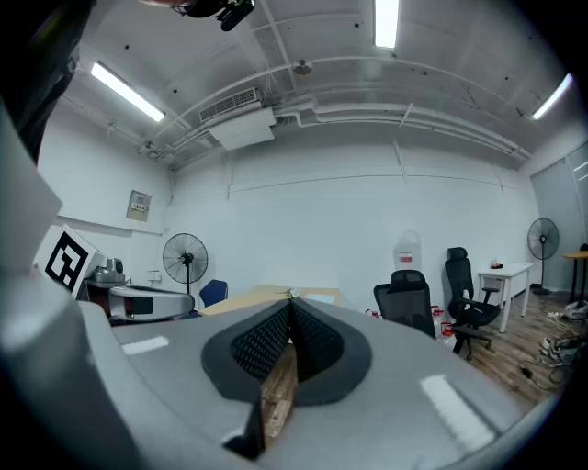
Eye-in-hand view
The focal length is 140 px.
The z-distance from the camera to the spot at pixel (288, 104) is 5 ft.
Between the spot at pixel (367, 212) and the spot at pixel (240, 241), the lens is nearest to the spot at pixel (367, 212).
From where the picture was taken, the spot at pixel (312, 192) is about 7 ft away.
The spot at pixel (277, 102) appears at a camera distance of 5 ft.
